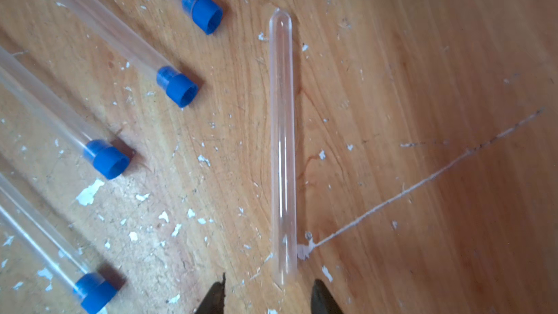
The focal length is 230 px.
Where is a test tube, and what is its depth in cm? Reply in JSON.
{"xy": [70, 262], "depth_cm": 14.7}
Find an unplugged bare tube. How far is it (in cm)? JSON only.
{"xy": [281, 61], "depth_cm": 14.5}
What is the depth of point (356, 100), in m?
0.15
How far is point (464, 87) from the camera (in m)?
0.15
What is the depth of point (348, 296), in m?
0.15
